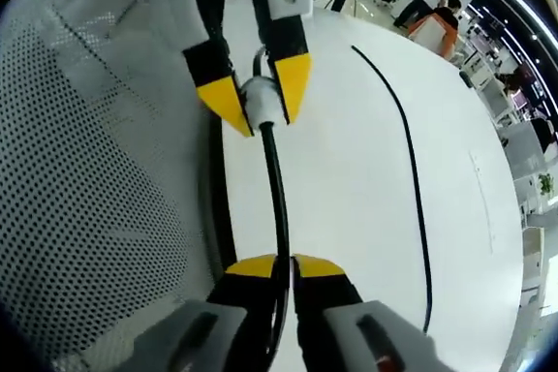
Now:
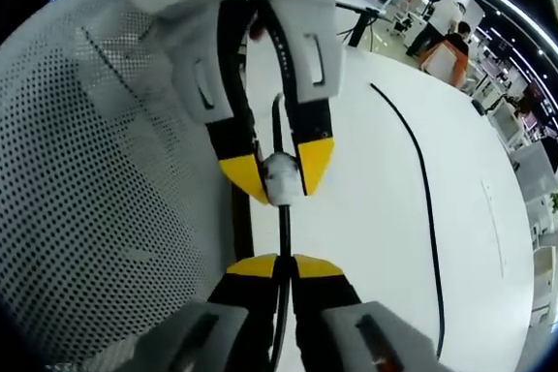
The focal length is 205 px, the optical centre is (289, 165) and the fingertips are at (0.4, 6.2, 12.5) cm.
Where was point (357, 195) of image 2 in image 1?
[339, 157]
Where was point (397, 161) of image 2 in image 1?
[381, 124]
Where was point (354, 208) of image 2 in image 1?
[335, 171]
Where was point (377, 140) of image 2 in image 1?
[359, 102]
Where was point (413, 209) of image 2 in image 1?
[397, 177]
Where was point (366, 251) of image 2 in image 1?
[349, 219]
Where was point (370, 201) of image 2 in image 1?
[352, 165]
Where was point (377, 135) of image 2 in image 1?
[359, 96]
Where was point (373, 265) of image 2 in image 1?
[356, 236]
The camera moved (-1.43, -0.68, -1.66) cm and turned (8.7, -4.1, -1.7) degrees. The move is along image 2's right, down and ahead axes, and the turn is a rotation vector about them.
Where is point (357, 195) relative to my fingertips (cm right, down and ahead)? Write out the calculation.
In image 1: (339, 157)
Lens distortion: small
Without the rotation = (339, 157) rotated by (-8.7, 4.1, 1.7) degrees = (355, 190)
Parallax in y = 190 - 195 = -5 px, too small to triangulate
Depth by eye: about 25.1 cm
Right of the camera: about 8.8 cm
Down from the camera: about 3.8 cm
From the fingertips = (right, down, depth) - fingertips = (8.8, 3.8, 25.1) - (0.4, 6.2, 12.5) = (8.4, -2.4, 12.6) cm
Would the fingertips close on that exact spot? no
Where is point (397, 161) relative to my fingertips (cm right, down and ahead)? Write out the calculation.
In image 1: (381, 124)
Lens distortion: too large to triangulate
Depth by eye: about 30.1 cm
Right of the camera: about 17.7 cm
Down from the camera: about -0.7 cm
From the fingertips = (right, down, depth) - fingertips = (17.7, -0.7, 30.1) - (0.4, 6.2, 12.5) = (17.3, -6.9, 17.6) cm
Would the fingertips close on that exact spot? no
